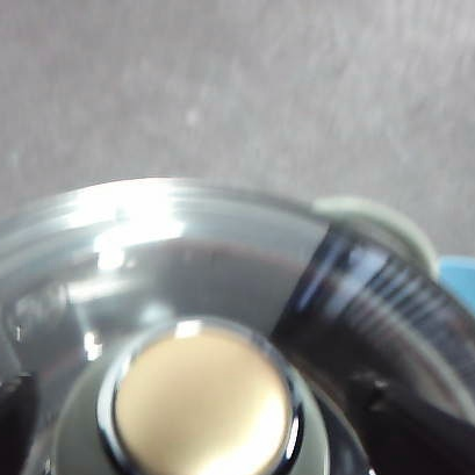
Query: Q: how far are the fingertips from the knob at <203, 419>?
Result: 0.7 inches in a straight line.
